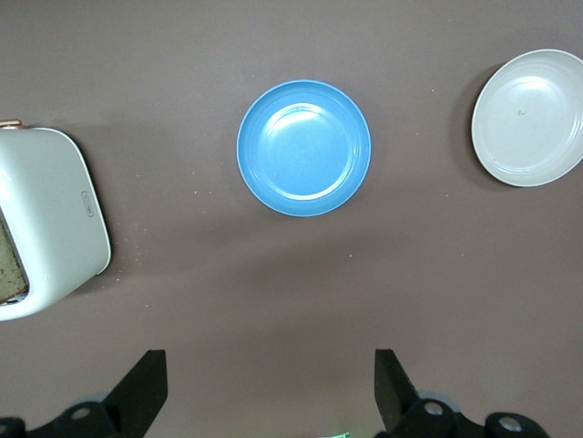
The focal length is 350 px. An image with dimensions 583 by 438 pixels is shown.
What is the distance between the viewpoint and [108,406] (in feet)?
0.37

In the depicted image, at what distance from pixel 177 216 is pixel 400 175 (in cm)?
36.2

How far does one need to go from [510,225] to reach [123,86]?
2.137 feet

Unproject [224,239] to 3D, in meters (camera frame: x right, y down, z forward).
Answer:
(-0.113, 0.027, 0.575)

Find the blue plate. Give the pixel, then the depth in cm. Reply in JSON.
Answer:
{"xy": [305, 149], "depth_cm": 53.7}

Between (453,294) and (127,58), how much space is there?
0.64m

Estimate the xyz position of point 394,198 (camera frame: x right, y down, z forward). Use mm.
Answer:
(162, -39, 571)

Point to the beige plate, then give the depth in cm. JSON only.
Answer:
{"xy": [530, 117], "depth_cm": 53.9}

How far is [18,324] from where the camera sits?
1.954 feet

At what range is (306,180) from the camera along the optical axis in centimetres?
54.9

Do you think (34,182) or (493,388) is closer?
(34,182)

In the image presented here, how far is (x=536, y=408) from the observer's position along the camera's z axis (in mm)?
686

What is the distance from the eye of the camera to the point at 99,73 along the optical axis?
1.659ft

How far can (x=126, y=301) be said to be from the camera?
59.4 centimetres

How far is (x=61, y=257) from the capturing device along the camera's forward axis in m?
0.44

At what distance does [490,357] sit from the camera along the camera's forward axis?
2.139ft

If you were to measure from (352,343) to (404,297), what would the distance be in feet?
0.41

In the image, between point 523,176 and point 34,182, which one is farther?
point 523,176

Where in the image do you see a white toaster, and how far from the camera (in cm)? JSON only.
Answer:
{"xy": [46, 219], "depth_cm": 42.1}

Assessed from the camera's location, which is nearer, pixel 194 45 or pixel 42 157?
pixel 42 157
